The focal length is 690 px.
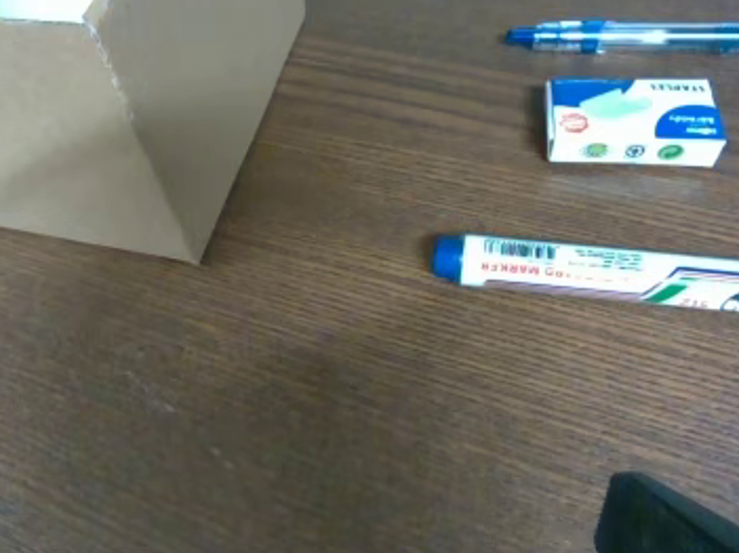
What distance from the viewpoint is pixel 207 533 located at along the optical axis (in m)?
0.187

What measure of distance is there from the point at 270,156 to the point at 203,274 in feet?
0.183

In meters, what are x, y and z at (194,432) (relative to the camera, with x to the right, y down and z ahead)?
(-0.053, 0.047, 0.202)

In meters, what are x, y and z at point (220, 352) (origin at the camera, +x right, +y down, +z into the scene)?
(-0.048, 0.024, 0.215)

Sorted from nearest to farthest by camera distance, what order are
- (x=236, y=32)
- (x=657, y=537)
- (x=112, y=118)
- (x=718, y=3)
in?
1. (x=657, y=537)
2. (x=112, y=118)
3. (x=236, y=32)
4. (x=718, y=3)

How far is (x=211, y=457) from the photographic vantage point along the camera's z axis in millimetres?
198

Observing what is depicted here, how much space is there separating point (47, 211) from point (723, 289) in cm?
21.2

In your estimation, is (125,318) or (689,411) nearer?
(689,411)

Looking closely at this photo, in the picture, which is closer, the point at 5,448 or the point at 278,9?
the point at 5,448

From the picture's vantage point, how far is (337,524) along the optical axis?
0.188 meters

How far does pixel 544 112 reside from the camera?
10.28 inches

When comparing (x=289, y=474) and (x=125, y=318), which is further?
(x=125, y=318)

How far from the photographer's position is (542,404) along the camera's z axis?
204mm

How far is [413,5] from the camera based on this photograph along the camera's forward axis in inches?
11.71

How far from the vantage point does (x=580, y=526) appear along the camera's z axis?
187 millimetres

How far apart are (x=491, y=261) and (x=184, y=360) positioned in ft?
0.329

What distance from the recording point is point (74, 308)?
0.740 ft

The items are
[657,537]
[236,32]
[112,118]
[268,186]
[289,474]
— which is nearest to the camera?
[657,537]

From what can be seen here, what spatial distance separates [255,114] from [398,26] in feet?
0.262

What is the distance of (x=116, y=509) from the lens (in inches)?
7.51

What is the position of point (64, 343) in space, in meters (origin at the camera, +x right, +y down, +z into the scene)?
(-0.102, 0.023, 0.218)

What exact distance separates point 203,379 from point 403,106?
0.130 metres

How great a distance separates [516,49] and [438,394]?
0.493 feet
